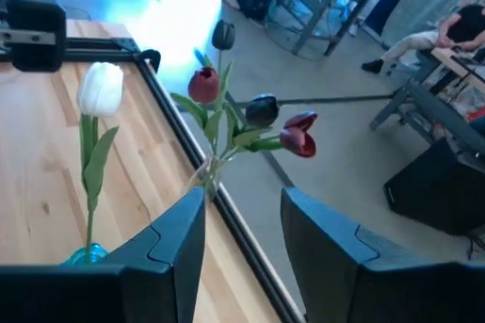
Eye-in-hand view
- Vertical end effector aim correction toward the white tulip at <99, 88> (wrist cam): Up
- left or right from the gripper to the white tulip at <99, 88>: Left
- fingertip advance needed to reach the white tulip at <99, 88>: 151 mm
